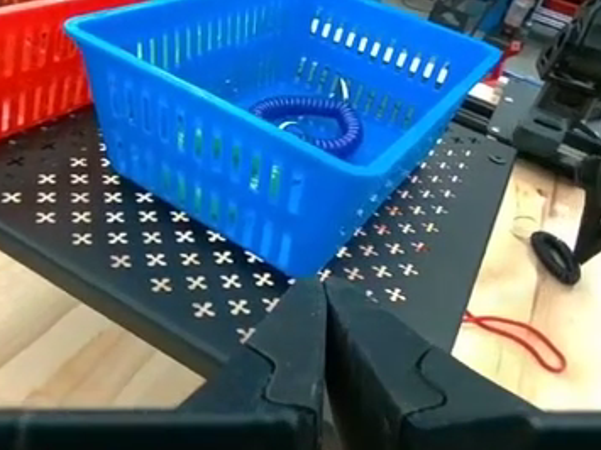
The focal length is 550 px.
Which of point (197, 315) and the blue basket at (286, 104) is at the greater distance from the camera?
blue basket at (286, 104)
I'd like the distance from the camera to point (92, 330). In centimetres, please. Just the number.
31.3
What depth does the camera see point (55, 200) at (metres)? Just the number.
0.187
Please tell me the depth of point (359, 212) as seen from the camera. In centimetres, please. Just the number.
17.4
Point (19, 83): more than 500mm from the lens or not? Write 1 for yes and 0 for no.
0
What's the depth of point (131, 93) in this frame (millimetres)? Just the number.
169
